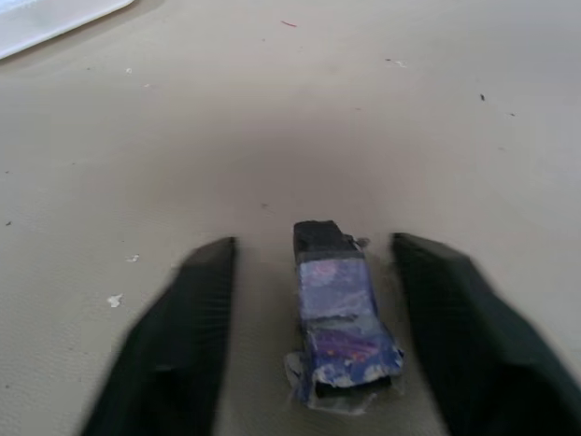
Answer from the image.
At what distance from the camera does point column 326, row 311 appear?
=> 8.1 cm
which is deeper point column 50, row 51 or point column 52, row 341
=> Point column 50, row 51
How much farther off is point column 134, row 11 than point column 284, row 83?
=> 2.5 cm
